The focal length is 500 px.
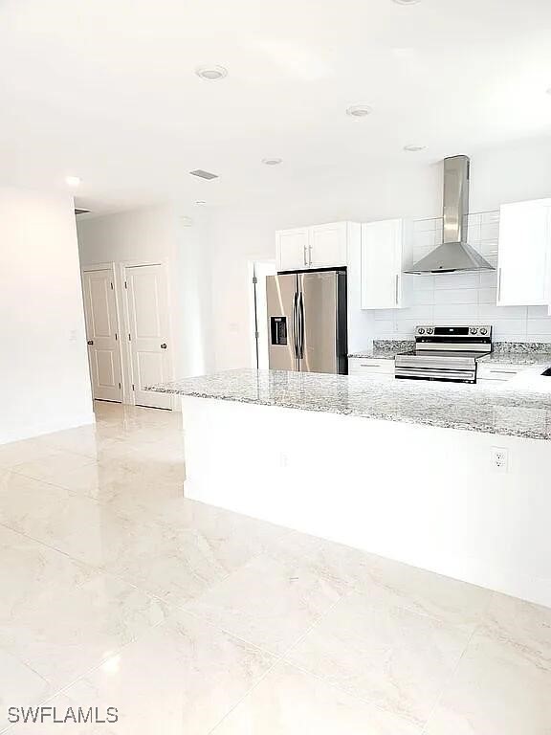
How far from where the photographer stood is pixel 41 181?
5.01 m

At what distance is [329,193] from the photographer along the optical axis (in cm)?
562

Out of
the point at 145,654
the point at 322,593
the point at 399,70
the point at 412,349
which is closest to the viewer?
the point at 145,654

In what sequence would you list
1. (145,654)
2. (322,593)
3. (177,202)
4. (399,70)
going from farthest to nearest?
(177,202) > (399,70) > (322,593) > (145,654)

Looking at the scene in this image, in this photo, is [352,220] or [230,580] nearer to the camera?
[230,580]

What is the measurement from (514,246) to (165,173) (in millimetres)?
3295

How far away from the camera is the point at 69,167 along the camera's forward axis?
14.9 ft

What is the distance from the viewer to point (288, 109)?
11.2 ft

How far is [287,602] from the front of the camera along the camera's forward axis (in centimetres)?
235

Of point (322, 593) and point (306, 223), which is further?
point (306, 223)

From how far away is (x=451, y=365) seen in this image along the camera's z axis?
4.46 m

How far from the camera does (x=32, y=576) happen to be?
103 inches

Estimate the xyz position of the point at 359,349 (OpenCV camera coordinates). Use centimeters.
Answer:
(89, -19, 529)

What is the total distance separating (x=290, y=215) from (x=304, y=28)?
11.7ft

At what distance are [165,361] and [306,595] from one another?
4.68 m

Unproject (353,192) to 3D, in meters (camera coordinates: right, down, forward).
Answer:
(0.85, -1.91, 5.47)

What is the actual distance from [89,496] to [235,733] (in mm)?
2442

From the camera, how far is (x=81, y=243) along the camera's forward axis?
7.27 metres

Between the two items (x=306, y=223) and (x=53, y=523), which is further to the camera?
(x=306, y=223)

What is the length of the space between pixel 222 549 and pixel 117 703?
114 centimetres

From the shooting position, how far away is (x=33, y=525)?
3.23 meters

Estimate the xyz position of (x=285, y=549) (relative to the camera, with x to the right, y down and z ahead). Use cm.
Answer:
(6, 103, 284)

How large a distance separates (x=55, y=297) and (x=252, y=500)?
363cm
